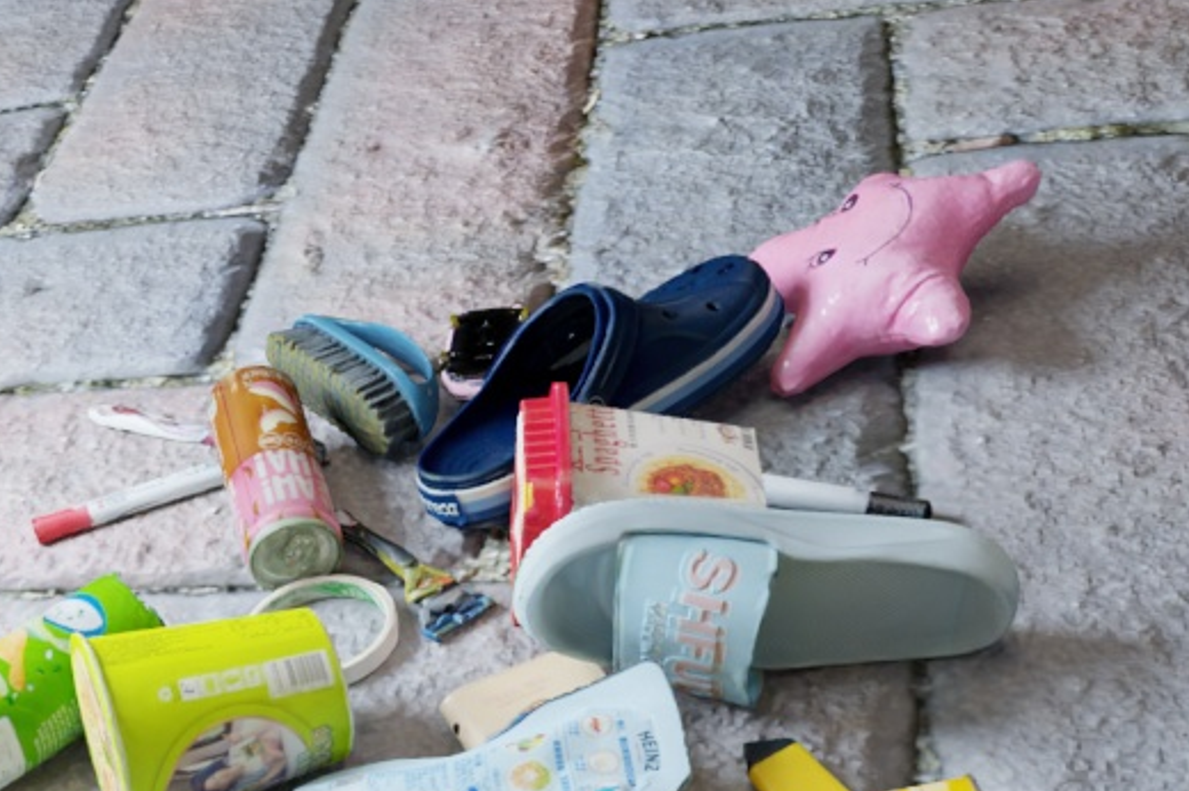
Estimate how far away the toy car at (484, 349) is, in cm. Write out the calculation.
Edge pixels: (518, 306), (458, 398)
Physical size across the line of sight: about 6.8 cm
Apparent size = sqrt((518 - 458)^2 + (398 - 306)^2) = 110 px
Focal length: about 2100 px
Depth = focal length * physical size / apparent size = 2100 * 6.8 / 110 = 129.8 cm
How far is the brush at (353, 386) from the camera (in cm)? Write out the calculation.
Edge pixels: (271, 333), (421, 442)
Physical size across the line of sight: about 11.5 cm
Apparent size = sqrt((421 - 271)^2 + (442 - 333)^2) = 185 px
Depth = focal length * physical size / apparent size = 2100 * 11.5 / 185 = 130.5 cm
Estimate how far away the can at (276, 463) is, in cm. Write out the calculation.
Edge pixels: (244, 366), (303, 578)
Physical size across the line of sight: about 12.8 cm
Apparent size = sqrt((303 - 244)^2 + (578 - 366)^2) = 220 px
Depth = focal length * physical size / apparent size = 2100 * 12.8 / 220 = 122.2 cm
